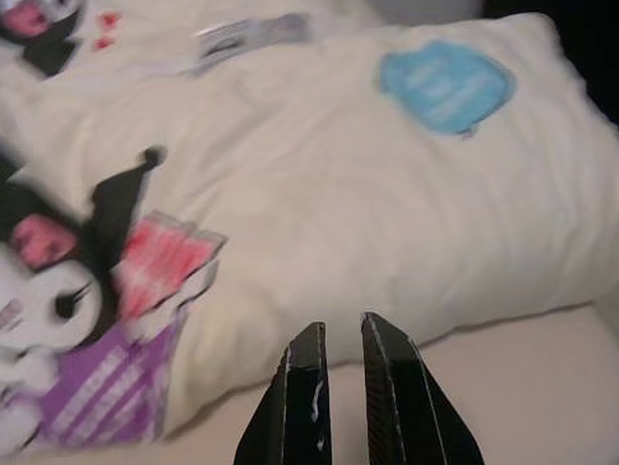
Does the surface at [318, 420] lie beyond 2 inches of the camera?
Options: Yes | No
Yes
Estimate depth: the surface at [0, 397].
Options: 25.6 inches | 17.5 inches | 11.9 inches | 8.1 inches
11.9 inches
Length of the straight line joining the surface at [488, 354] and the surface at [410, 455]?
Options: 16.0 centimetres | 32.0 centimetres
32.0 centimetres
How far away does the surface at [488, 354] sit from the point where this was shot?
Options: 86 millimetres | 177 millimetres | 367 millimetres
367 millimetres
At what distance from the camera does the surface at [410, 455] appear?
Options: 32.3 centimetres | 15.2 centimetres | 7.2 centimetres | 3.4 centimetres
7.2 centimetres
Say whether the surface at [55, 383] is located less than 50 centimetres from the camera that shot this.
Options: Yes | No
Yes
